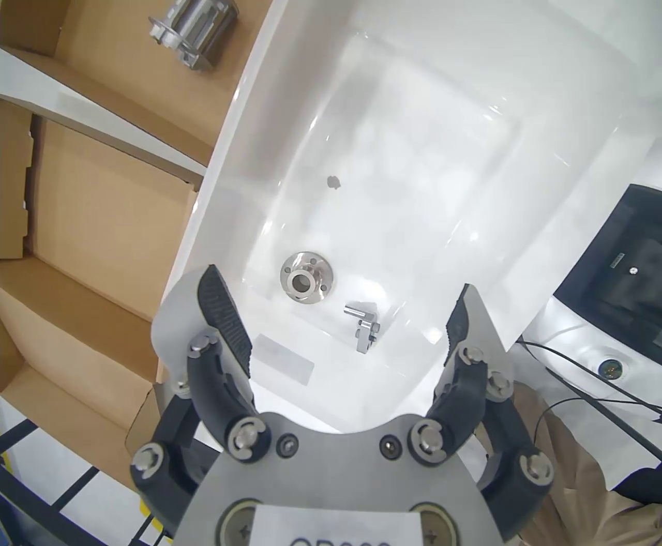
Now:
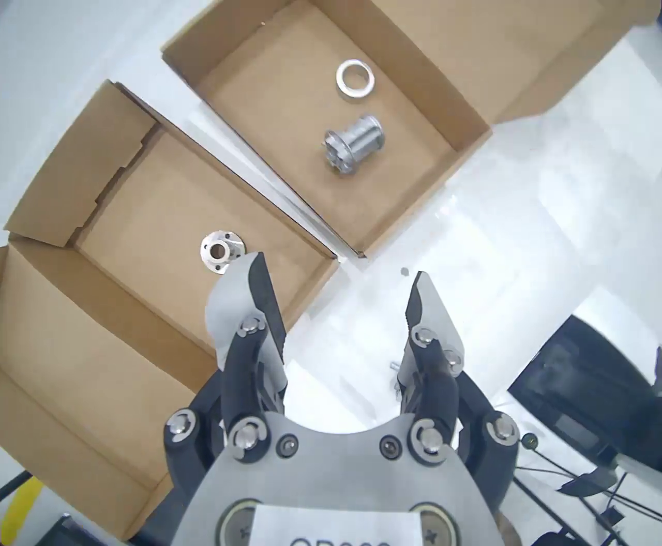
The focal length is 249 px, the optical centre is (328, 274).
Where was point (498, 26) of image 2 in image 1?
out of view
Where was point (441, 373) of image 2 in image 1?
on the gripper
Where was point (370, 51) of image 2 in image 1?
out of view
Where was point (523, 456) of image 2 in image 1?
[608, 386]
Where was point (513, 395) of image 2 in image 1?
[587, 316]
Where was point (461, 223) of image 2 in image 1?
[402, 77]
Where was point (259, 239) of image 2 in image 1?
[156, 195]
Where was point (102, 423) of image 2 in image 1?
[105, 399]
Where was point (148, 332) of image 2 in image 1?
[92, 318]
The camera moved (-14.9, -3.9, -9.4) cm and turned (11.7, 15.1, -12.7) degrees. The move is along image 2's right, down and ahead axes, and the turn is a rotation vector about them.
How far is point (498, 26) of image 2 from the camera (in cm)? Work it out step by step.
In image 1: out of view, so can't triangulate
Estimated depth ~ 24.6 cm
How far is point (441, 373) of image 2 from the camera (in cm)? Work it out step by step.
In image 1: it moves with the camera, so can't triangulate
Estimated depth ~ 8.0 cm
